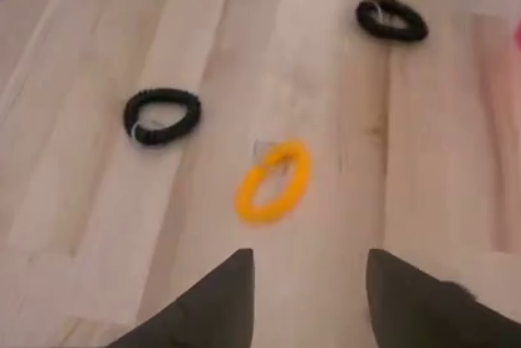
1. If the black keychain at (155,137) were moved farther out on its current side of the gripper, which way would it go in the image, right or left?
left
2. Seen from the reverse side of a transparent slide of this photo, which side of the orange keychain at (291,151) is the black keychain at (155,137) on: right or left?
right
